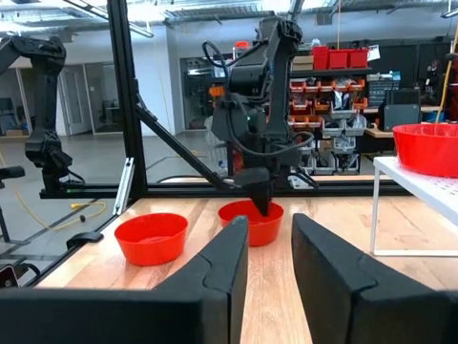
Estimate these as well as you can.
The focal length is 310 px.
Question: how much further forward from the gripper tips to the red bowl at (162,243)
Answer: Measured along the approach axis, the fingertips are short of the red bowl at (162,243) by 30.4 centimeters.

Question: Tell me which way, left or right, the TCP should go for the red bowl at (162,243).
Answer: The red bowl at (162,243) is positioned to the gripper's left.

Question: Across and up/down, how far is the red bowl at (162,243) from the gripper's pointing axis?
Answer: The sideways and vertical offset from the gripper's axis to the red bowl at (162,243) is 12.3 centimeters left and 20.7 centimeters down.

